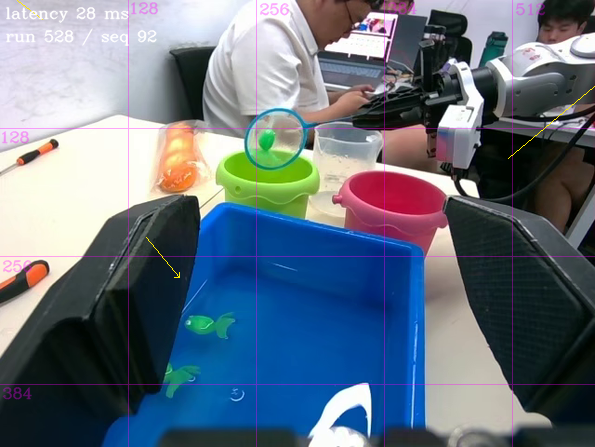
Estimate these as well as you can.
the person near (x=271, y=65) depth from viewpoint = 88.7 centimeters
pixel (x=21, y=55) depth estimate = 61.1 centimeters
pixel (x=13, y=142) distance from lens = 62.9 centimeters
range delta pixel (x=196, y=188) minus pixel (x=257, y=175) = 10.8 centimeters
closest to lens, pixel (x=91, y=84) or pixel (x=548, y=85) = Pixel (x=548, y=85)
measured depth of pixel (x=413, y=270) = 27.8 centimeters
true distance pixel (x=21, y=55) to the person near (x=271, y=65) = 49.8 centimeters
